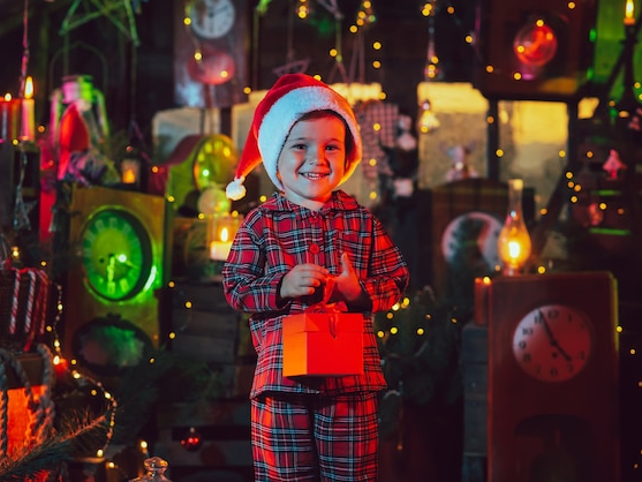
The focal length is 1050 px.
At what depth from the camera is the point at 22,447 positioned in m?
2.94

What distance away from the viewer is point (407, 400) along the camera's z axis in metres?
4.87

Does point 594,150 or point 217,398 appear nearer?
point 217,398

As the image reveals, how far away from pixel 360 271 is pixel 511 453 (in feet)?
5.21

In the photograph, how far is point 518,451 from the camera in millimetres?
4236

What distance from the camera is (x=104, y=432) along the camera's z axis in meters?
3.99

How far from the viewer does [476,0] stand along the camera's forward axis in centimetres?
648

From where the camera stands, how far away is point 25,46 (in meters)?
4.81

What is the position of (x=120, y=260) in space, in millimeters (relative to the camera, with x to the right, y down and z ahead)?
(-926, 88, 4854)

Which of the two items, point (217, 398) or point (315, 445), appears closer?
point (315, 445)

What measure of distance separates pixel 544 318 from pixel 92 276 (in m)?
1.97

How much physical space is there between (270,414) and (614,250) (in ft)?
10.7

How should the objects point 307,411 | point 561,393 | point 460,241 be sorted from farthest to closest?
point 460,241 > point 561,393 > point 307,411

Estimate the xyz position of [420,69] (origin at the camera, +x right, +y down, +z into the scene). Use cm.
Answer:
(62, -108, 663)

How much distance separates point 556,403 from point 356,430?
1.61 meters

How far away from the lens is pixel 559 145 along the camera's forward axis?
21.7ft

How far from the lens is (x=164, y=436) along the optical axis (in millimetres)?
4710

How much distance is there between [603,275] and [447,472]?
133cm

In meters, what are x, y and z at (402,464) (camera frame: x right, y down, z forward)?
(0.38, 1.03, 4.84)

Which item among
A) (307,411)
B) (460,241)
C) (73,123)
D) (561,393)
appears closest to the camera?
(307,411)

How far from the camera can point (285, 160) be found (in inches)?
116

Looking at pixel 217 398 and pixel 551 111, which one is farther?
pixel 551 111

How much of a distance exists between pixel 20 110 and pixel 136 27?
8.36ft
